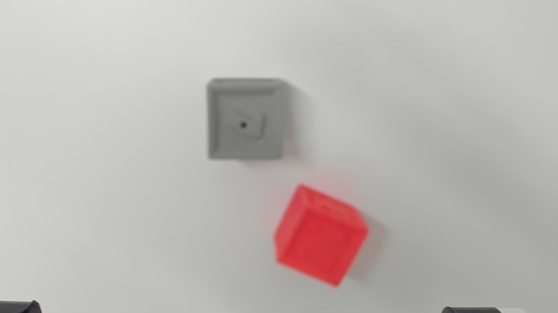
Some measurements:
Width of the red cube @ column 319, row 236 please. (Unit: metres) 0.066 m or so.
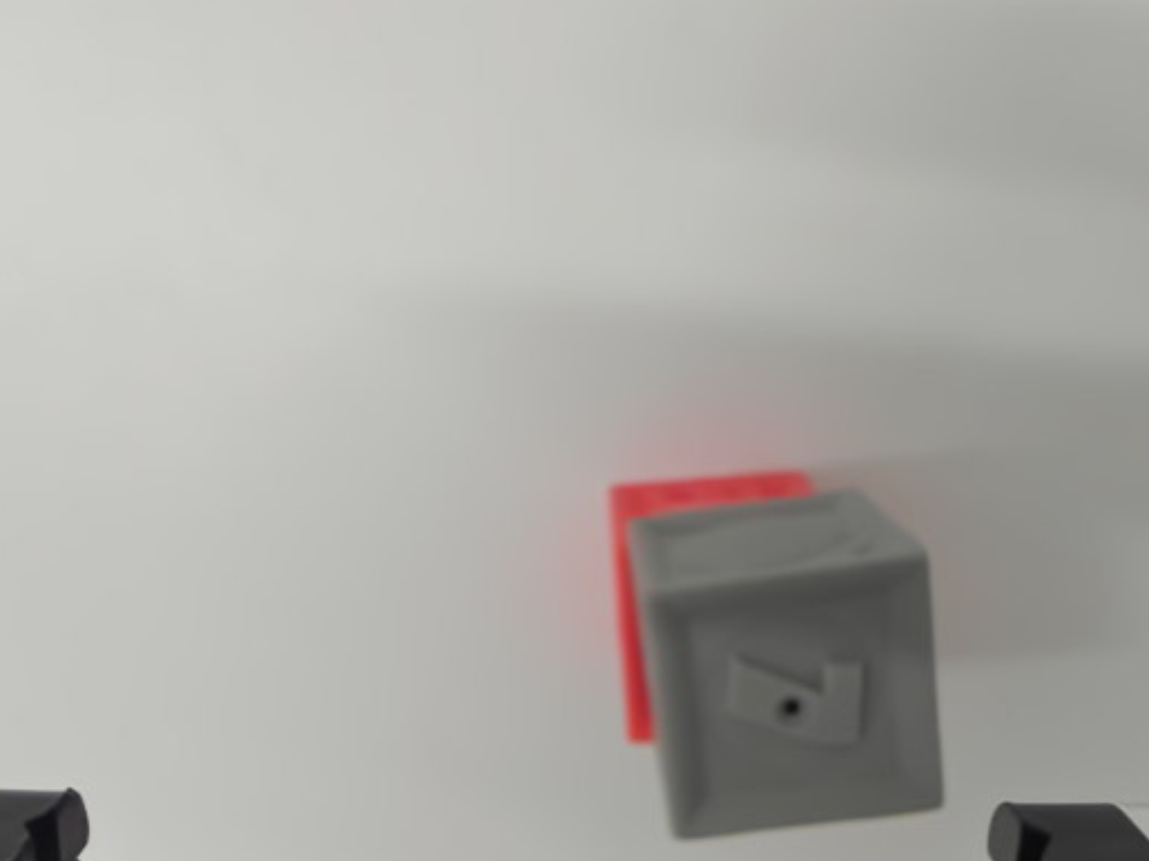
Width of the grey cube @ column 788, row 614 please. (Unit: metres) 0.055 m or so.
